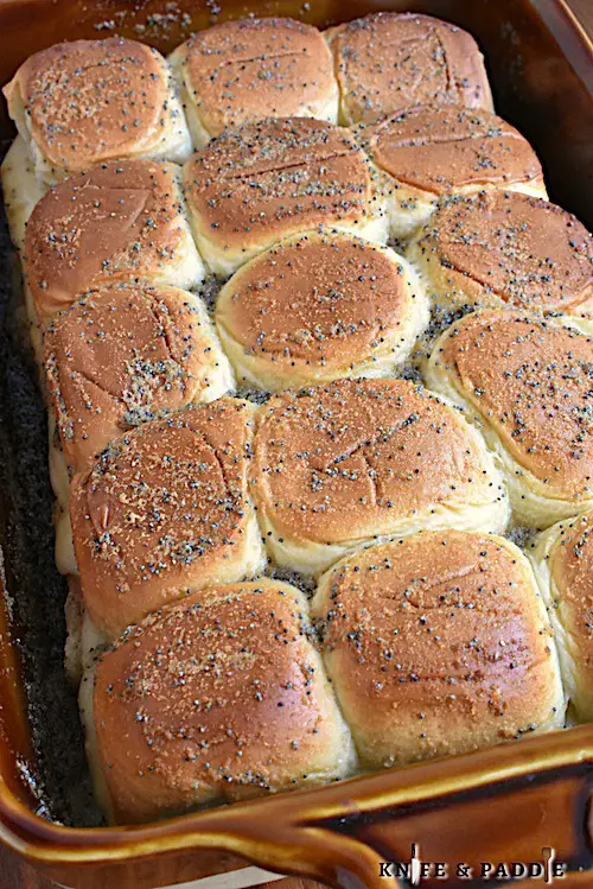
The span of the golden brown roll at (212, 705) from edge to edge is 2.4 inches.
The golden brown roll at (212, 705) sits 12.6 inches from the camera.
